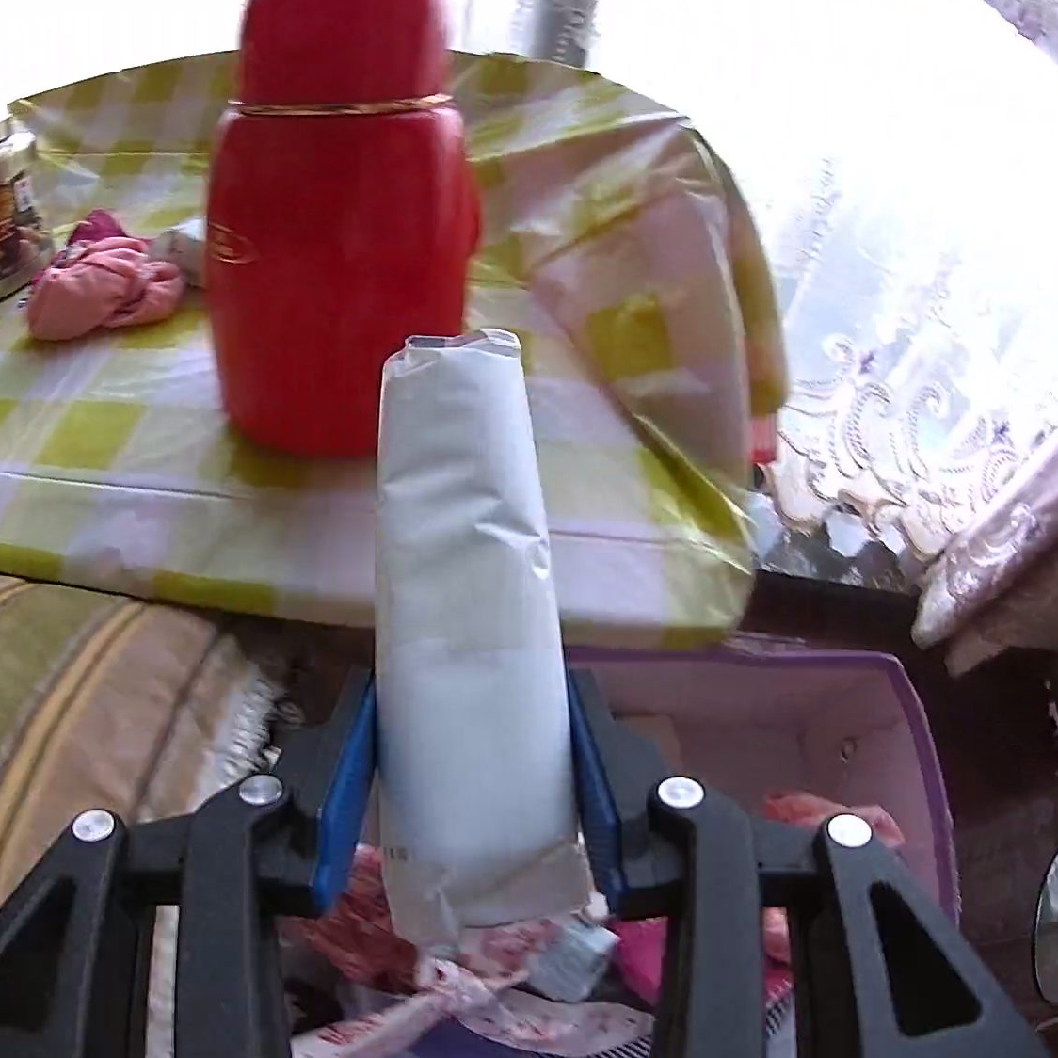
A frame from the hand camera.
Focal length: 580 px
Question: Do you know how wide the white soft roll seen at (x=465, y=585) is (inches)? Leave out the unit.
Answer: 1.4

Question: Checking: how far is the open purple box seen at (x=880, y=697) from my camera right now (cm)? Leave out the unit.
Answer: 28.5

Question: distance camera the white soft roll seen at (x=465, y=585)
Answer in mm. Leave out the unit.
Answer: 111

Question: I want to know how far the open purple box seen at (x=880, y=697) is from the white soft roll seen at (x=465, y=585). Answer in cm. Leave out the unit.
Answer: 32.2

